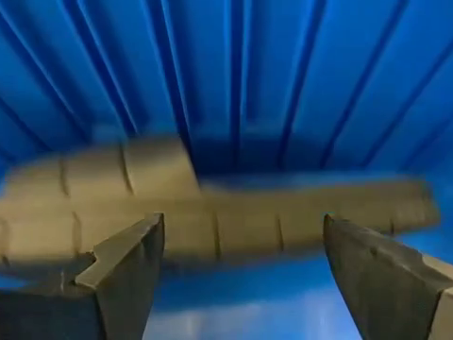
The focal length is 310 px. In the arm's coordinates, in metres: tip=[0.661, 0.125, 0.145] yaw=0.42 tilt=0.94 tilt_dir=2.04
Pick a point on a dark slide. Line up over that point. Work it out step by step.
Dark slide: at (195, 212)
Going straight down, the gripper lands at: (244, 240)
Error right in the image ≈ -0.019 m
Error up in the image ≈ 0.009 m
Image right, in the arm's axes = (cos(yaw), sin(yaw)) = (cos(0.42), sin(0.42)) = (0.913, 0.408)
Image up, in the arm's axes = (-sin(yaw), cos(yaw)) = (-0.408, 0.913)
Move = error right × image right + error up × image up = -0.019 × (0.913, 0.408) + 0.009 × (-0.408, 0.913) = (-0.021, 0.000) m
New position = tip + move = (0.661, 0.125) + (-0.021, 0.000) = (0.640, 0.125) m
Length of the move = √((-0.021)² + 0.000²) = 0.021 m
Already lined up (within 0.02 m)? 0.021 ≥ 0.02, so no
